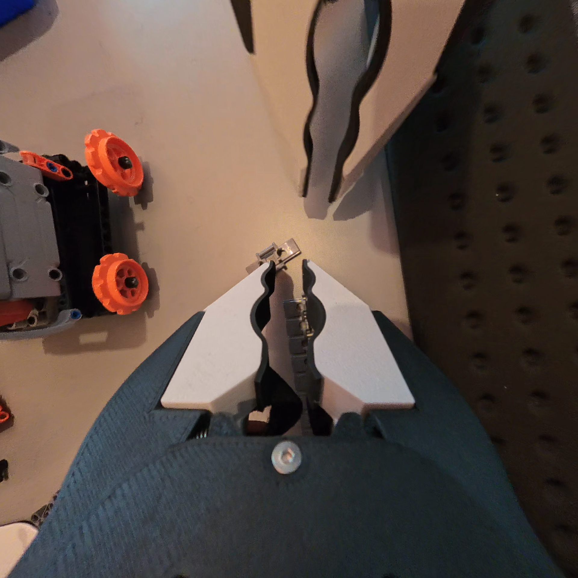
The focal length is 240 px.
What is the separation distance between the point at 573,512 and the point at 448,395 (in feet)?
0.455

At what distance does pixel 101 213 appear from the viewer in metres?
0.163

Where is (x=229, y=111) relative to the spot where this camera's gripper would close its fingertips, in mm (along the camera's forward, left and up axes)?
(22, 43, 112)

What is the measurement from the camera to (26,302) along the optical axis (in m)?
0.139

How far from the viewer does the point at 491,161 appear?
129mm

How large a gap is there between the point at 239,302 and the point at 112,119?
0.662 ft

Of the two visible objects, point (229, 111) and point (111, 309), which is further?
point (229, 111)

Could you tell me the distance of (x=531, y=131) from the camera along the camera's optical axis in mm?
126

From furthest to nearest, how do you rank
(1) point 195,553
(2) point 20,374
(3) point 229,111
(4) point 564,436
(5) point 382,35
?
(2) point 20,374, (3) point 229,111, (4) point 564,436, (5) point 382,35, (1) point 195,553

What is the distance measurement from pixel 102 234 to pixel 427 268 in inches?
8.07

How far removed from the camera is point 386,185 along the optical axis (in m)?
0.156

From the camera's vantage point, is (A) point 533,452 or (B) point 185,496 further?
(A) point 533,452

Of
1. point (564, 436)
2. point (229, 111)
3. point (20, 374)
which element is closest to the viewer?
point (564, 436)

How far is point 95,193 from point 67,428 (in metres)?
0.181

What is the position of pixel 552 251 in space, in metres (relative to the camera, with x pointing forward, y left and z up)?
(0.124, -0.134, 0.019)

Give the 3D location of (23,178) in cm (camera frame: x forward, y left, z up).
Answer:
(12.9, 14.2, 5.9)

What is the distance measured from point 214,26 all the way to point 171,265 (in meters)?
0.177

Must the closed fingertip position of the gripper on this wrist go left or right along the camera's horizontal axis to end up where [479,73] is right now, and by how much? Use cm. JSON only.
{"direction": "right", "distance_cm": 10.2}

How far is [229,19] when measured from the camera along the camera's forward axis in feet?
0.573

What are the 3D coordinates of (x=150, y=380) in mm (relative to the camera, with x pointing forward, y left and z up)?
(68, 39, -26)

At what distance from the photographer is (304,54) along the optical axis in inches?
3.31

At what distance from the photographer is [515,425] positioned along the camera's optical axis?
0.124 metres

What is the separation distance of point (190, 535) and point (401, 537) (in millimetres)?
34

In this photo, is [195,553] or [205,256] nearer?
[195,553]

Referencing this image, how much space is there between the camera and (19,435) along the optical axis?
19.6 centimetres

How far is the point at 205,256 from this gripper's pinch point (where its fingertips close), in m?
0.065

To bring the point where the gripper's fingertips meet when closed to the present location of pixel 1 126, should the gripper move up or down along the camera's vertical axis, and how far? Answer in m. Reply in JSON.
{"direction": "up", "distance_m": 0.122}
